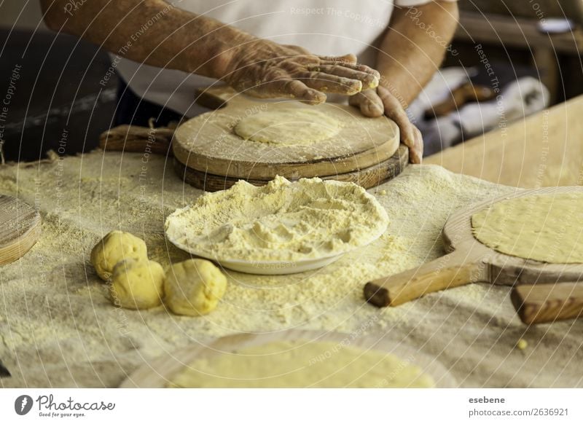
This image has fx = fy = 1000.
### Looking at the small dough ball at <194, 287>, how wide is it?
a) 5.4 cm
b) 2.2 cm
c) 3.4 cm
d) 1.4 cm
a

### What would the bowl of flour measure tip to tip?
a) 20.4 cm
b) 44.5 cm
a

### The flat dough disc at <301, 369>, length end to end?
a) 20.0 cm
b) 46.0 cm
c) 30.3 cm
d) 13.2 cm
a

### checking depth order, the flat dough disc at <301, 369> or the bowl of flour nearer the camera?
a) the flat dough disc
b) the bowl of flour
a

